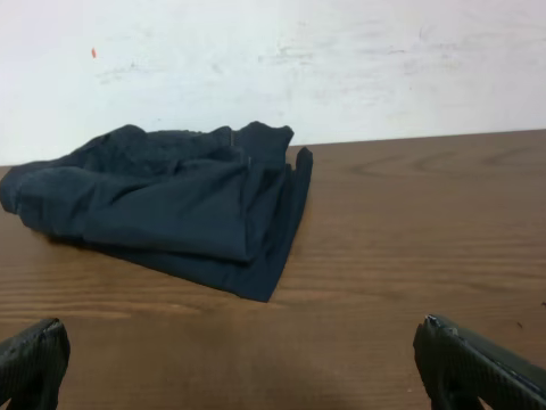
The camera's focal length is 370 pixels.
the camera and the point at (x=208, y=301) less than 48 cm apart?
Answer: yes
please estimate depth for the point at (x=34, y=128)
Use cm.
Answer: 56
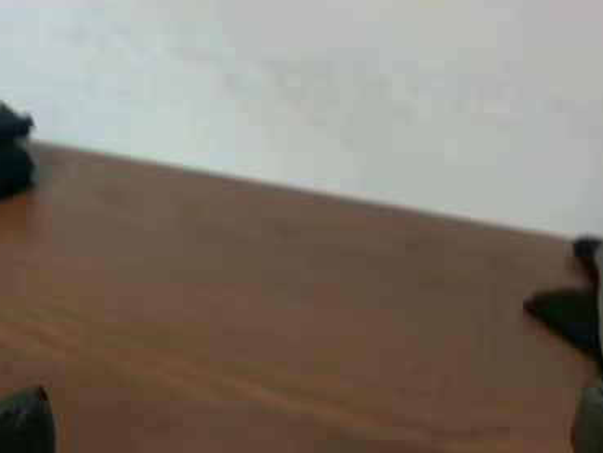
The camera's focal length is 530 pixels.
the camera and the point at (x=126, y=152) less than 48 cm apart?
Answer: no
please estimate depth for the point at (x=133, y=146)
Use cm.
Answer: 68
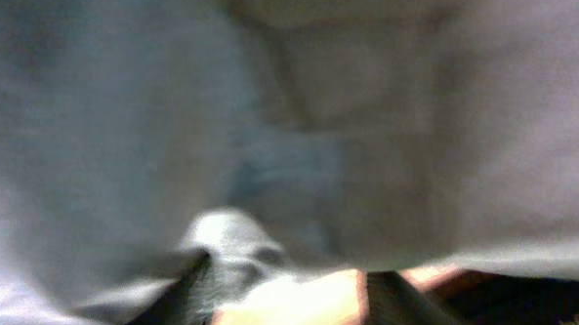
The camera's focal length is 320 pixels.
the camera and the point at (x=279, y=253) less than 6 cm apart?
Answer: no
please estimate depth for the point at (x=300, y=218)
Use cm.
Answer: 8
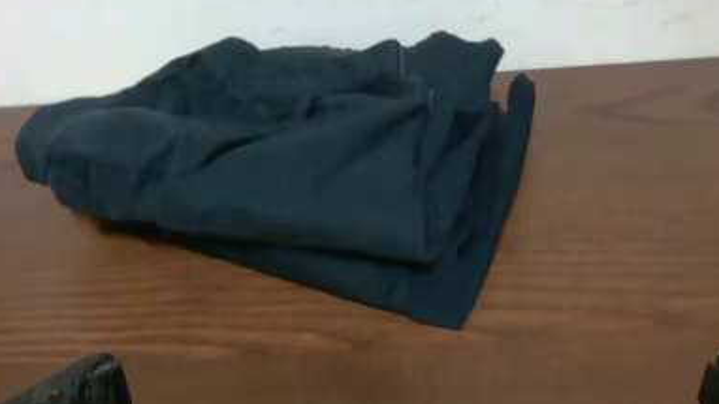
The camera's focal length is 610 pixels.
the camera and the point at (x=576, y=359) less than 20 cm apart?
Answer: no
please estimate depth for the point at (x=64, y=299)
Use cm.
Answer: 39
